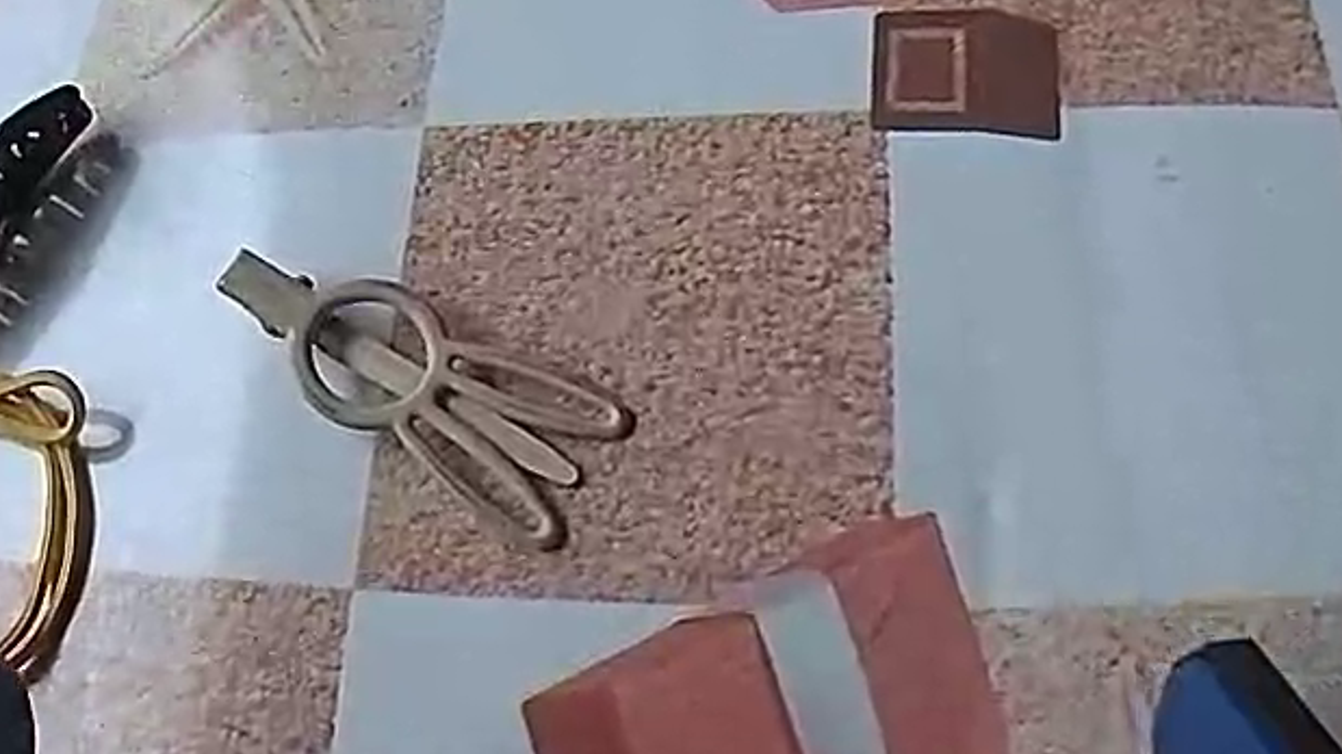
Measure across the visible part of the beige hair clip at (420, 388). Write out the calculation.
Actual span ≈ 5.4 cm
Edge pixels: (221, 273), (581, 481)
Span in the image = √((581 − 221)² + (481 − 273)²) = 416 px
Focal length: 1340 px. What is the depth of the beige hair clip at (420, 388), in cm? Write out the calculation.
Distance from the camera = focal length × actual span / span in the image = 1340 × 5.4 / 416 = 17.4 cm
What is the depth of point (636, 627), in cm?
15.0
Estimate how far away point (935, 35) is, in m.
0.178
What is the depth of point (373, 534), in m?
0.162
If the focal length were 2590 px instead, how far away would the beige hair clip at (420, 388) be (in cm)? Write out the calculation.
Distance from the camera = focal length × actual span / span in the image = 2590 × 5.4 / 416 = 33.6 cm
